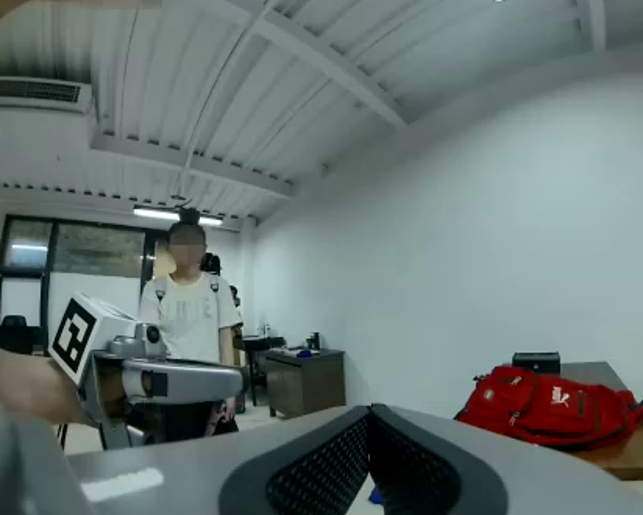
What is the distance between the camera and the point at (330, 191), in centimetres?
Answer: roughly 261.0cm
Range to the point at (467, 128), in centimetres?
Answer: roughly 143.9cm
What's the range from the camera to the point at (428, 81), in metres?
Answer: roughly 1.577m
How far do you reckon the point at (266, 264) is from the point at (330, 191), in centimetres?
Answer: roughly 164.7cm
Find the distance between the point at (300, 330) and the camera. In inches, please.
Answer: roughly 108.1in
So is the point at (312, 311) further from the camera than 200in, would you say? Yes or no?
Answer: no
